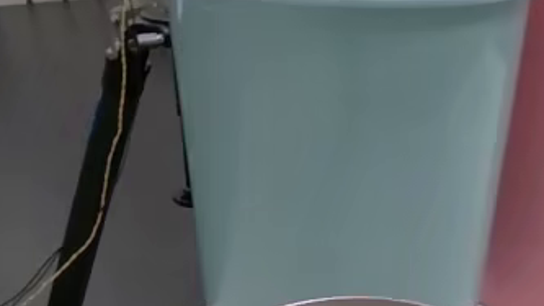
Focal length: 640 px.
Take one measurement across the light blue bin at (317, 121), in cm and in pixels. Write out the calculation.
Physical size ≈ 13.8 cm
Edge pixels: (187, 142), (506, 123)
Apparent size = √((506 - 187)² + (142 - 123)²) = 320 px
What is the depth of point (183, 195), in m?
0.771
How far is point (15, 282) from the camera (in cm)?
203.3
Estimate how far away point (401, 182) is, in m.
0.251
